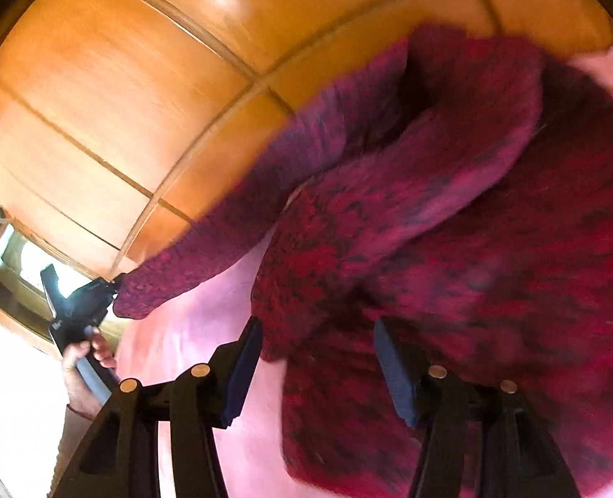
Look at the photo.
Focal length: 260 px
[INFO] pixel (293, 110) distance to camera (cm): 41.6
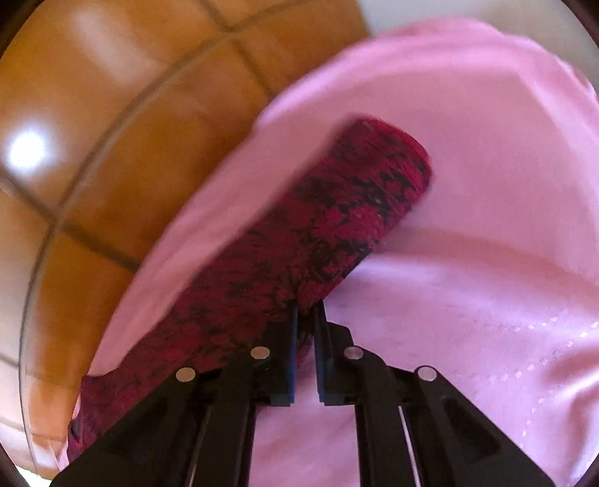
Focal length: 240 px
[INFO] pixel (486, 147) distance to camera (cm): 12.4
